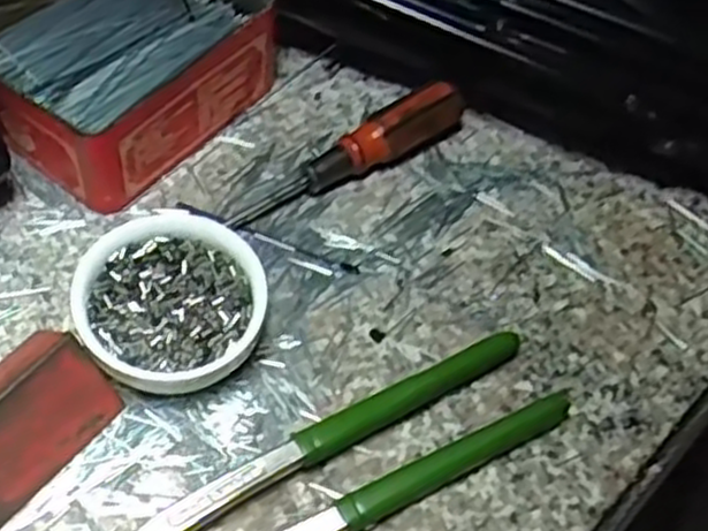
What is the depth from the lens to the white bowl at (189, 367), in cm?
35.2
